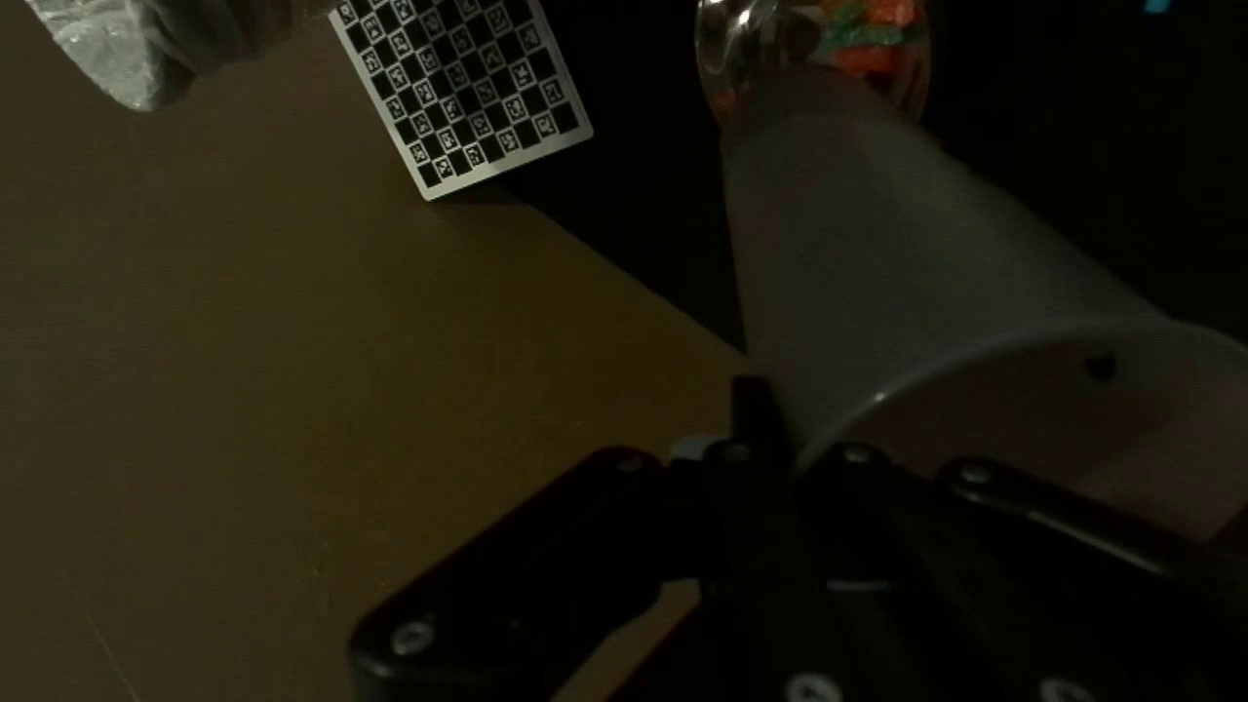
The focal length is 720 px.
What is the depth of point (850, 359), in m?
0.13
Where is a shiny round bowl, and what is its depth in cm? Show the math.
Pixel: (864, 37)
Opposite edges: (698, 62), (930, 62)
Size in pixels = 930 - 698 = 232 px
Real size: about 11.0 cm
Depth = focal length * real size / size in pixels = 720 * 11.0 / 232 = 34.1 cm
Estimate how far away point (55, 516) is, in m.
0.42
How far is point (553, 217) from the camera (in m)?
0.63
